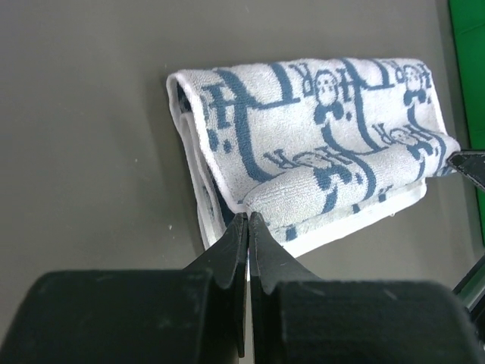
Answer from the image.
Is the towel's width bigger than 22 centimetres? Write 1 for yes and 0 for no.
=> 0
